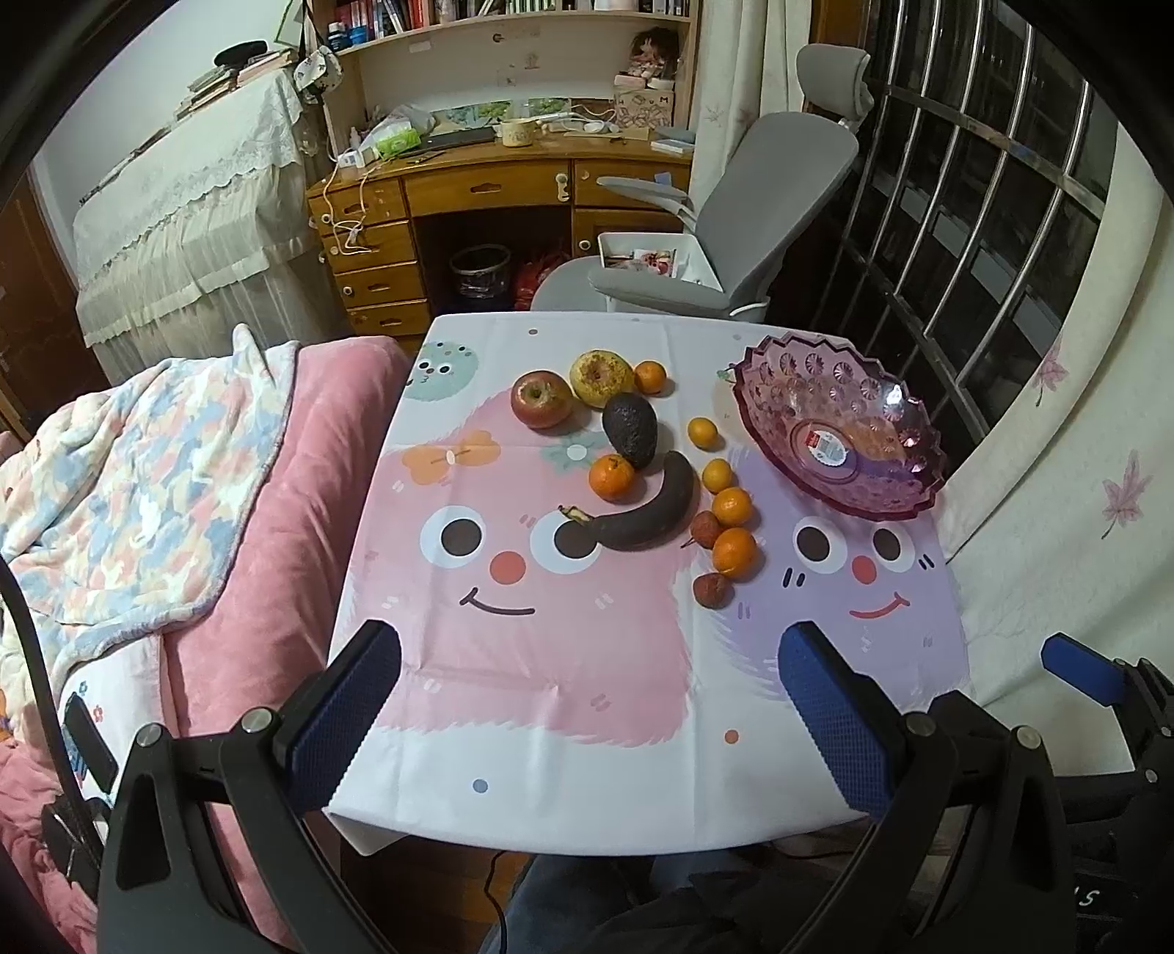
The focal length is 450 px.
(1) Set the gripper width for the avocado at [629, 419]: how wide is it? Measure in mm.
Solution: 54 millimeters
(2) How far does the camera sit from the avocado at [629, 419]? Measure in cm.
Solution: 44.2 centimeters
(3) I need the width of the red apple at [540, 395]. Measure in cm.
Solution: 6.4 centimeters
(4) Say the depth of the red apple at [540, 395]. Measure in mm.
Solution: 468 millimeters
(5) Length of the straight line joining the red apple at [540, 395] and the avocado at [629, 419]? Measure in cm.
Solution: 10.0 centimeters
